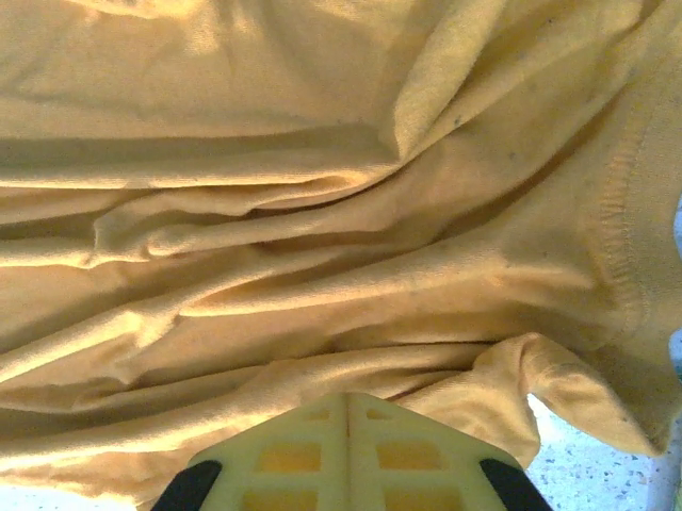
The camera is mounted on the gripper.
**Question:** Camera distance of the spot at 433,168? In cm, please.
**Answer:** I'd say 16.0 centimetres.

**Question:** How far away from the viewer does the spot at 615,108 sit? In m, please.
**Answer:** I'd estimate 0.147 metres.

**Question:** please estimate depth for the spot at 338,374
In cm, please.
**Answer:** 18.1 centimetres, roughly.

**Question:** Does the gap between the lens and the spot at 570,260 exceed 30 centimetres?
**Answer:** No.

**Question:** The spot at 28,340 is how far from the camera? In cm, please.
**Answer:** I'd estimate 20.3 centimetres.

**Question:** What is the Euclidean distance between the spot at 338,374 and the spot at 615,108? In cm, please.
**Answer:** Best guess: 14.8 centimetres.

